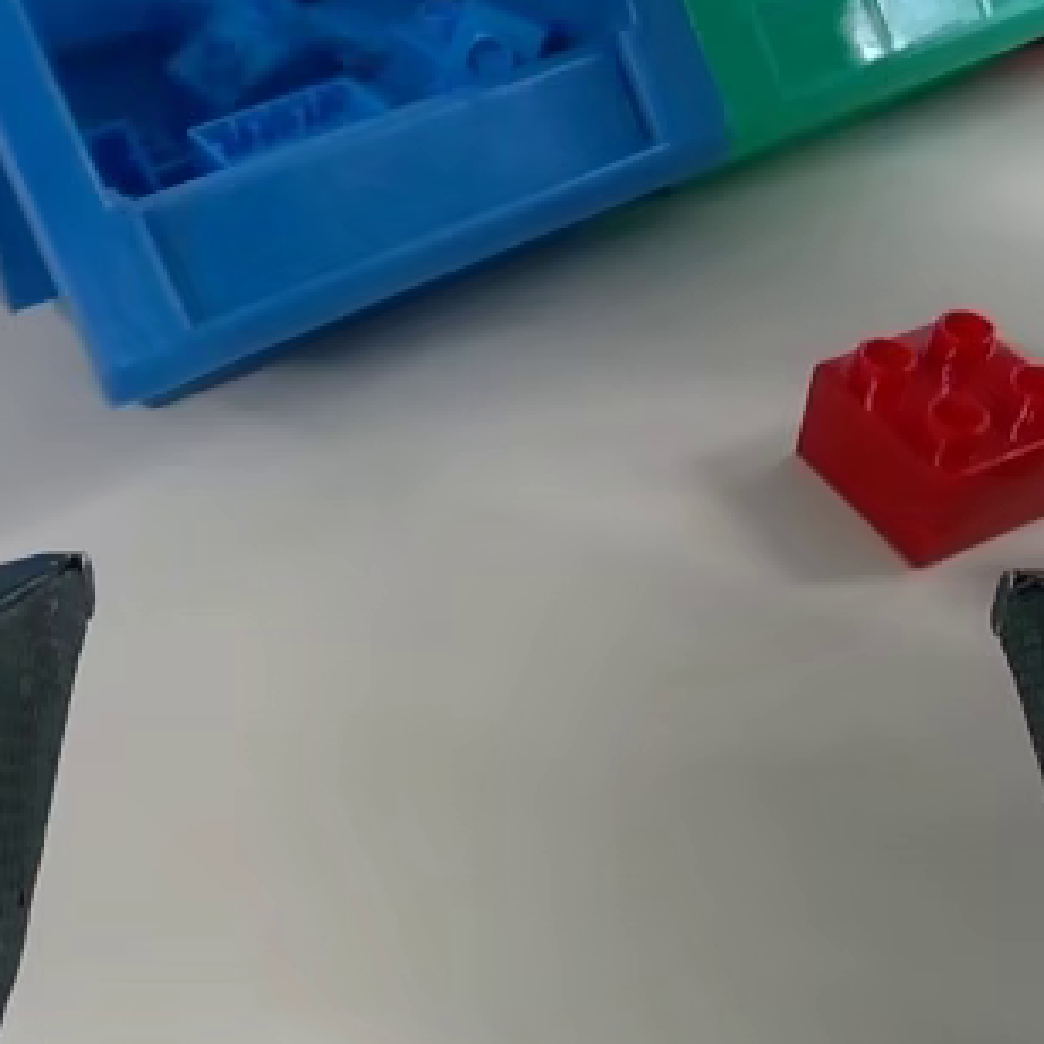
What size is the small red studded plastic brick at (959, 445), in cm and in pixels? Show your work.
Physical span ≈ 4.2 cm
Edge pixels: (857, 347), (1036, 519)
Span in pixels = √((1036 - 857)² + (519 - 347)²) = 248 px
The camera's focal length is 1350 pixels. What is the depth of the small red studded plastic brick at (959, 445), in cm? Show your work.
Distance = focal length · physical span / span in pixels = 1350 · 4.2 / 248 = 22.9 cm
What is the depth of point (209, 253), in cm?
22.2
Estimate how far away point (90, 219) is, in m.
0.22
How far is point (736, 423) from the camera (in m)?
0.25
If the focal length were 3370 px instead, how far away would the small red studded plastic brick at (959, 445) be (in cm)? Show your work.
Distance = focal length · physical span / span in pixels = 3370 · 4.2 / 248 = 57.1 cm
